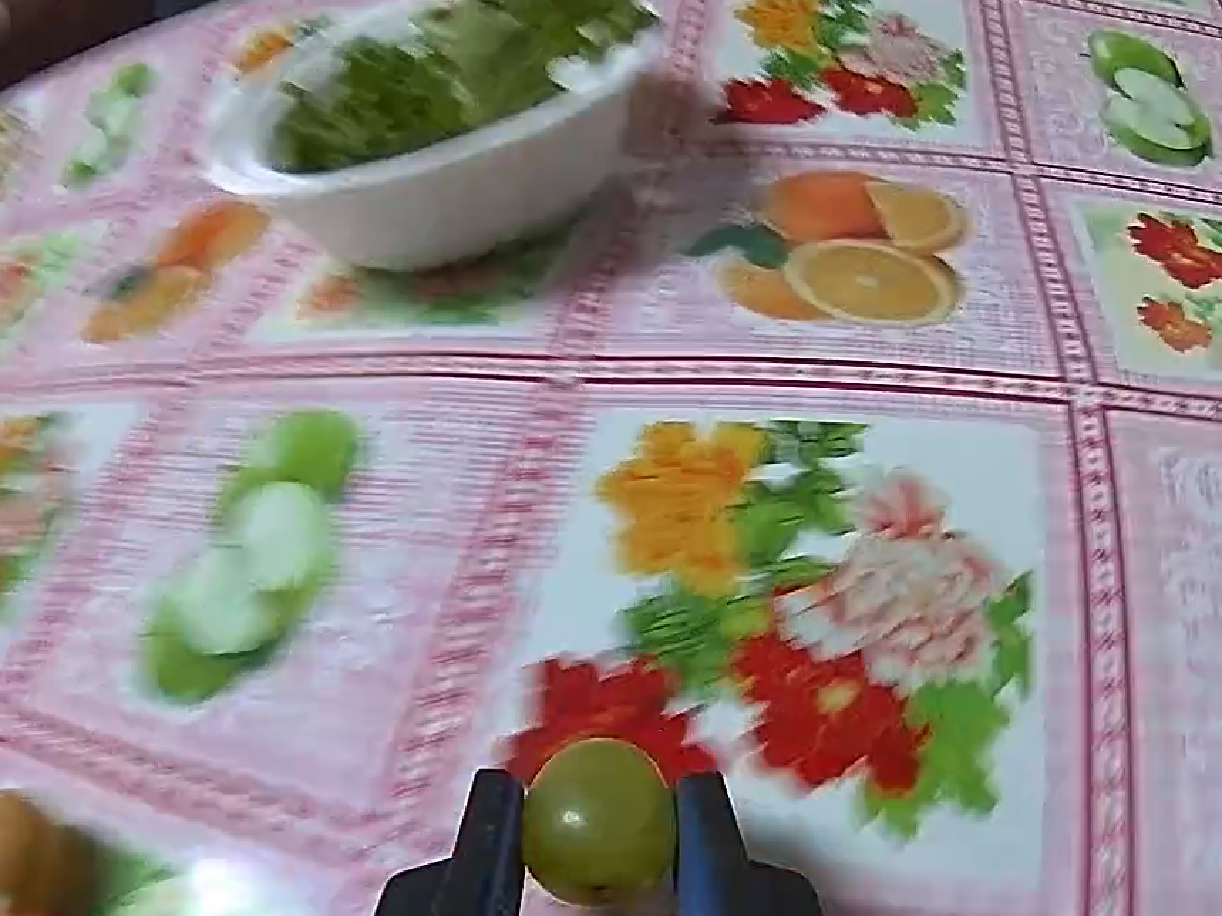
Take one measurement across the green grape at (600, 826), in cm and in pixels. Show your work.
Physical size ≈ 2.3 cm
Edges: (600, 738), (600, 906)
Apparent size = 906 - 738 = 168 px
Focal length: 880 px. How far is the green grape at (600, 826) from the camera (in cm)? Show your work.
Depth = focal length * physical size / apparent size = 880 * 2.3 / 168 = 12.0 cm
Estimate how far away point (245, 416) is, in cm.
23.2
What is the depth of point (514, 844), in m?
0.100
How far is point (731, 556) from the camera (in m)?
0.171
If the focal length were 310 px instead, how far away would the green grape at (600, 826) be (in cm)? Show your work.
Depth = focal length * physical size / apparent size = 310 * 2.3 / 168 = 4.2 cm
